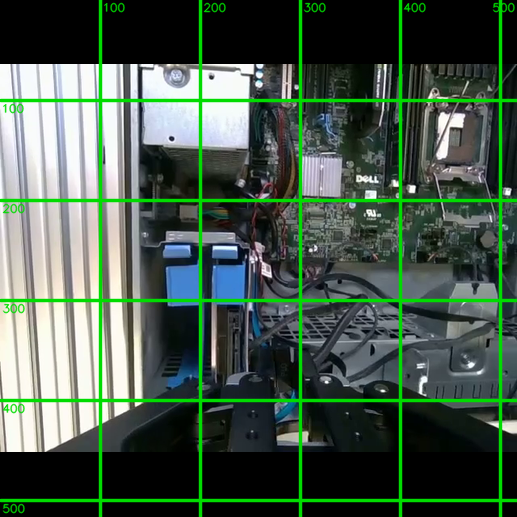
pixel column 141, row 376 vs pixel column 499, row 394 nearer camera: Pixel column 141, row 376.
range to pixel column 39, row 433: 35.3 cm.
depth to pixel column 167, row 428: 9.1 cm.
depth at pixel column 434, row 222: 36.7 cm.
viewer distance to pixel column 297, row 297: 36.2 cm.
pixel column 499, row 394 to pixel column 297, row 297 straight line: 21.4 cm.
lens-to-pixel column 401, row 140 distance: 32.6 cm.
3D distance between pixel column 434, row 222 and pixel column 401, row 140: 10.6 cm.
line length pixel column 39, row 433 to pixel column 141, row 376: 26.1 cm.
